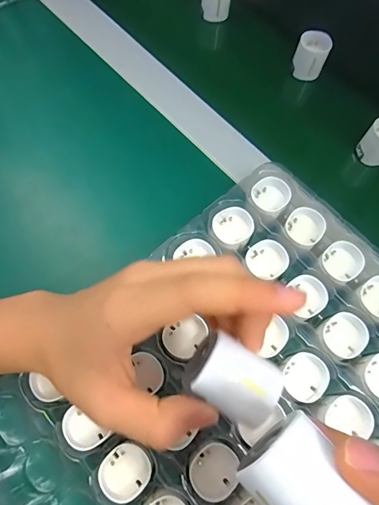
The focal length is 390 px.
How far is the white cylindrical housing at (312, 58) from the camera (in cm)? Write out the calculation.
Edge pixels: (320, 30), (301, 81)
Real size ≈ 5.5 cm
Size in the image = √((320 - 301)² + (81 - 30)²) = 54 px
Distance = focal length · real size / size in the image = 390 · 5.5 / 54 = 39.7 cm
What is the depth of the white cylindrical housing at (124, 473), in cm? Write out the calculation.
Edge pixels: (146, 452), (104, 494)
Real size ≈ 3.6 cm
Size in the image = √((146 - 104)² + (494 - 452)²) = 59 px
Distance = focal length · real size / size in the image = 390 · 3.6 / 59 = 23.8 cm
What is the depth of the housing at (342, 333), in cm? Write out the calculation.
Edge pixels: (330, 316), (359, 355)
Real size ≈ 3.4 cm
Size in the image = √((359 - 330)² + (355 - 316)²) = 49 px
Distance = focal length · real size / size in the image = 390 · 3.4 / 49 = 27.1 cm
